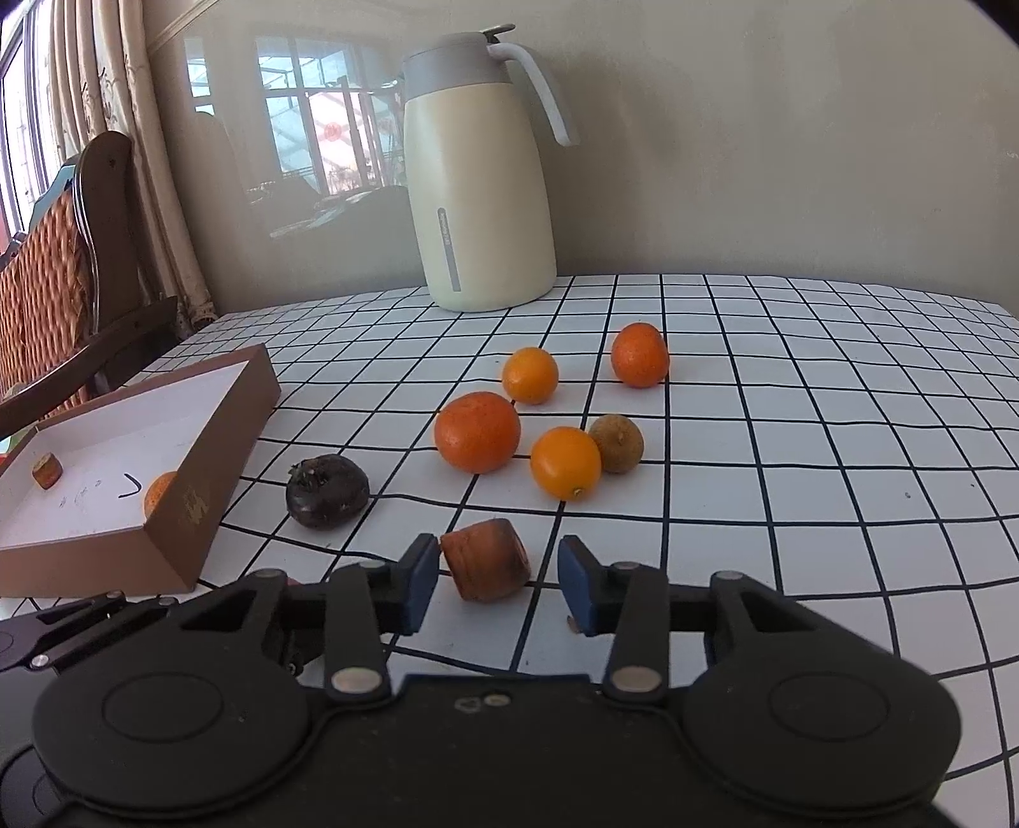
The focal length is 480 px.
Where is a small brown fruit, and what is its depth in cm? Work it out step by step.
Pixel: (616, 443)
Opposite edges: (607, 415), (630, 470)
Apparent size = √((630 − 607)² + (470 − 415)²) = 60 px
Actual size ≈ 2.7 cm
Depth = focal length × actual size / apparent size = 480 × 2.7 / 60 = 21.6 cm
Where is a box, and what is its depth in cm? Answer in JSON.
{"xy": [192, 510], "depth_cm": 20.5}
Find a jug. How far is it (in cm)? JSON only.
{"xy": [481, 192], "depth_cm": 37.0}
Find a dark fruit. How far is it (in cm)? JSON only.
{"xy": [327, 491], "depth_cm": 20.9}
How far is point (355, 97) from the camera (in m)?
0.458
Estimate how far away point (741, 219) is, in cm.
42.0
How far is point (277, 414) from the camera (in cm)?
33.1
